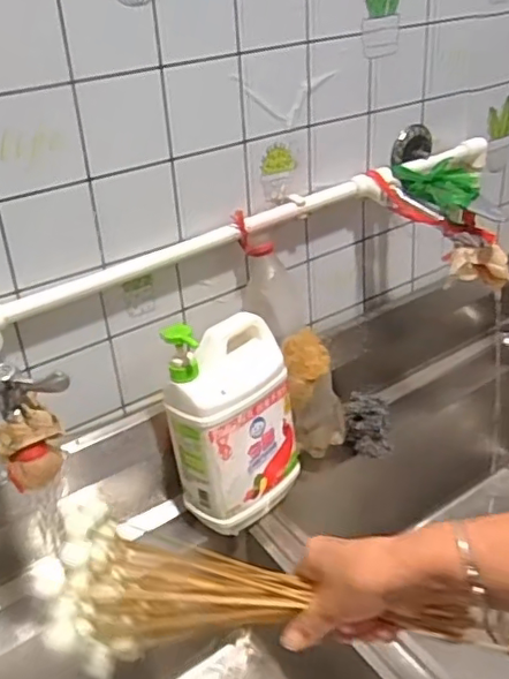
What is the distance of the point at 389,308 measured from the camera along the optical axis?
1022 millimetres

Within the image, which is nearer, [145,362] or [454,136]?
[145,362]

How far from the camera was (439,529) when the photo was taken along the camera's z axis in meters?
0.47

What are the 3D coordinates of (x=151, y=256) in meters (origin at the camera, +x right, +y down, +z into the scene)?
(-0.118, -0.095, 0.727)

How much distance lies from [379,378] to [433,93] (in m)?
0.42

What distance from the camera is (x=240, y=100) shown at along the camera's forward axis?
73.4cm

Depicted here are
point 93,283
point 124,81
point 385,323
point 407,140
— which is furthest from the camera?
point 385,323

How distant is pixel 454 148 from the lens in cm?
94.8

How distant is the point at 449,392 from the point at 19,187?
28.27 inches

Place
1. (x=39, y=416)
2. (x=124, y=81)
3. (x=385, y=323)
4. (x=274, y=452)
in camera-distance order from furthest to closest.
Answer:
(x=385, y=323) > (x=274, y=452) > (x=124, y=81) > (x=39, y=416)

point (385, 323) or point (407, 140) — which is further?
point (385, 323)

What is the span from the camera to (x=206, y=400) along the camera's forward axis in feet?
2.30

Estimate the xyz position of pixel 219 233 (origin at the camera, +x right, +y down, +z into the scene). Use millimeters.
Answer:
(-43, -128, 767)

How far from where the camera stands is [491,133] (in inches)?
40.06

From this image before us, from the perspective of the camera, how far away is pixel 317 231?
0.88 meters

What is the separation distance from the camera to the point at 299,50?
748 mm

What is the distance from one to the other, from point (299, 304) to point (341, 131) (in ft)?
0.79

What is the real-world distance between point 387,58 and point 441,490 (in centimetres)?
76.6

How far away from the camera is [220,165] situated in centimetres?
75.6

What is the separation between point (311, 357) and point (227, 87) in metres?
0.34

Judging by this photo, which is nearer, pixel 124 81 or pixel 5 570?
pixel 124 81

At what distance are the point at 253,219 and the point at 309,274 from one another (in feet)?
0.51

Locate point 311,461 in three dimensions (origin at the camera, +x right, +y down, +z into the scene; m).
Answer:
(0.073, 0.158, 0.888)
